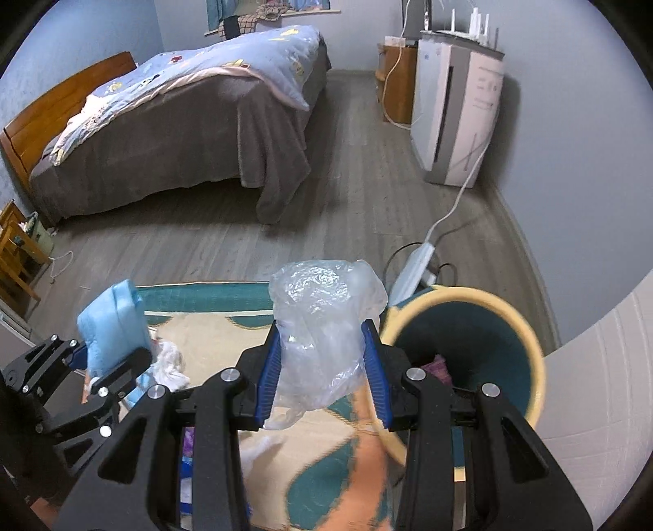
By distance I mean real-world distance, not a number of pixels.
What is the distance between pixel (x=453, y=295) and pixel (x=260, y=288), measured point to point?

27.7 cm.

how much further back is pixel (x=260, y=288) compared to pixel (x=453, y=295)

5.2 cm.

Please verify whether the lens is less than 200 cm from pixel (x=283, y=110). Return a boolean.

True

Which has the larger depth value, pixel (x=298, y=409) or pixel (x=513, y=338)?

Pixel (x=513, y=338).

